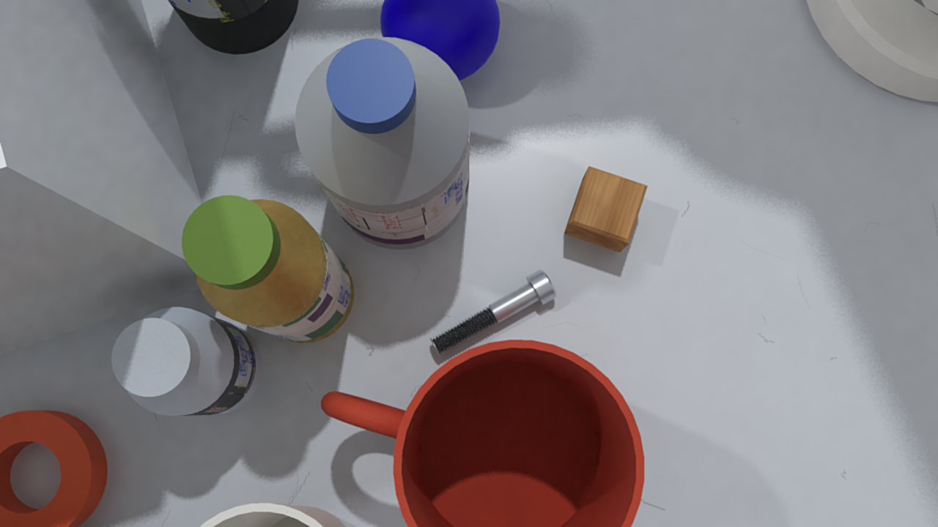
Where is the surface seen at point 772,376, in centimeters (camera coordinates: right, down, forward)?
(14.5, 5.4, 45.3)

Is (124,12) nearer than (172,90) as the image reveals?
Yes

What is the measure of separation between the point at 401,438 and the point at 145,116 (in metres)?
0.184

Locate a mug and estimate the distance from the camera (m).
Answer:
[510,441], 0.444 m

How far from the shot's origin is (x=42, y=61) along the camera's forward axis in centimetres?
29.7

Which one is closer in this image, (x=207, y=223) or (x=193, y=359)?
(x=207, y=223)

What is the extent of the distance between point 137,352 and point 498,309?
6.46 inches

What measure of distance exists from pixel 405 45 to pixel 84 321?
208mm

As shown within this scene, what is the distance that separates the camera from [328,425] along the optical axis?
44.9 cm

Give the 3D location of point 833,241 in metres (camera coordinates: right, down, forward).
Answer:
(0.178, -0.011, 0.463)

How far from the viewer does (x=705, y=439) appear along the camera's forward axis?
448 mm

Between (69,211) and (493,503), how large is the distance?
23.8cm

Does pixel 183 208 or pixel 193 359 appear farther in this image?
pixel 183 208

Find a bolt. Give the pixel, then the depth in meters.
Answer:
[499, 310], 0.445 meters

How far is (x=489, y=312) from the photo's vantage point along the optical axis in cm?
44.6

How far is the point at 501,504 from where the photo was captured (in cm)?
44.0

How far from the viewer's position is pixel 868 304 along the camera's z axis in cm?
45.8

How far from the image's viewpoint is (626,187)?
0.437 m

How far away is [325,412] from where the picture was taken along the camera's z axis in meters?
0.373
